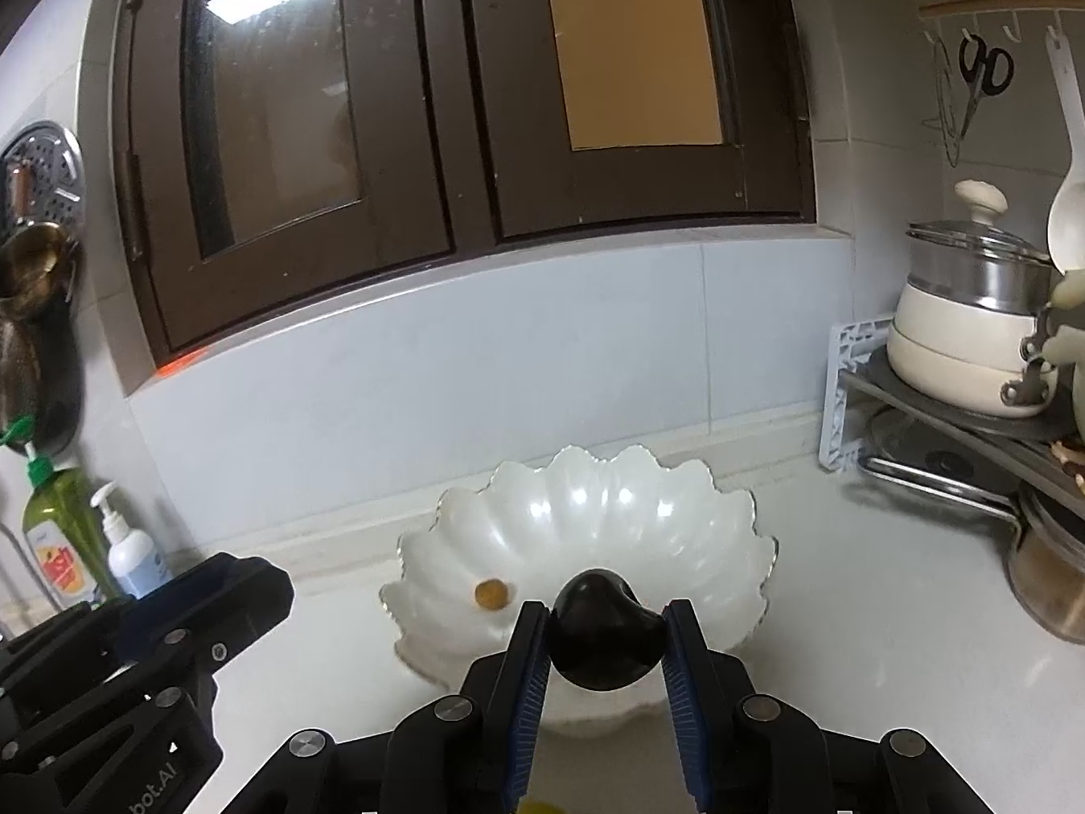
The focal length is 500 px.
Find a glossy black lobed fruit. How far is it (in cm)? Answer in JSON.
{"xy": [603, 641], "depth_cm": 10.8}
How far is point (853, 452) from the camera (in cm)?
49.8
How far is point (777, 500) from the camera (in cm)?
48.3
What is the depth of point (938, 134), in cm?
34.5
